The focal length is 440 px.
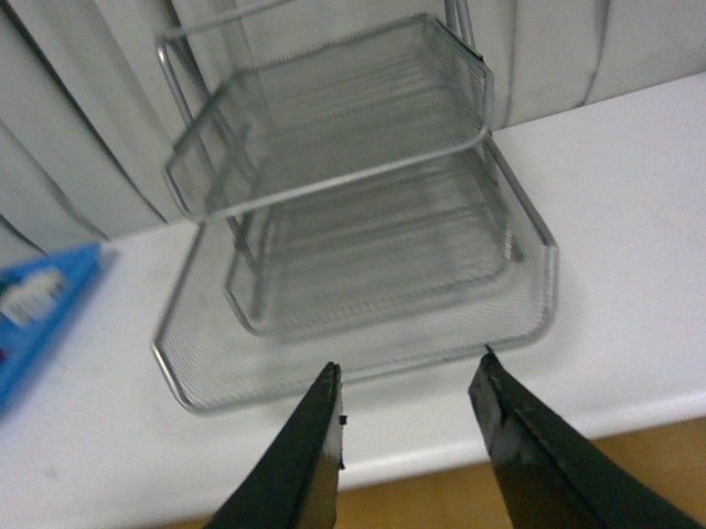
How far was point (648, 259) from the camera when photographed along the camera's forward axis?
40.4 cm

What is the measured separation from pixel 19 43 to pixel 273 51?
29.3 cm

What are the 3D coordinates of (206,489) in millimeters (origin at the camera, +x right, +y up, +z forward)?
(-120, -180, 357)

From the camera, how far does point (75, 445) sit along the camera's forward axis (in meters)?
0.443

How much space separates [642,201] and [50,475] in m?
0.665

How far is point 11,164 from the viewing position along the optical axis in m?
0.608

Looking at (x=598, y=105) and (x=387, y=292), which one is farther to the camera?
(x=598, y=105)

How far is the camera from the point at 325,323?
45.5 centimetres

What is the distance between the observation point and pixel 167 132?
1.971 feet

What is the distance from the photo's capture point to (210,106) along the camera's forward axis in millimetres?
486

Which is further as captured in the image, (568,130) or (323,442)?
(568,130)

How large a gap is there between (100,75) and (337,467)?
2.022 feet

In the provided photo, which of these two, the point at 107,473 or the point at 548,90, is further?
the point at 548,90

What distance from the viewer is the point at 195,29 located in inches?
20.57

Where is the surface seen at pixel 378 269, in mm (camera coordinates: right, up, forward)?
(29, 1, 498)

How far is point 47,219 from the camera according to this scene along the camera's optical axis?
0.667 m

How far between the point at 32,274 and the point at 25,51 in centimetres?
35.5

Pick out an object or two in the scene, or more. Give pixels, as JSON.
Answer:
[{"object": "rack", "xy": [353, 219]}]
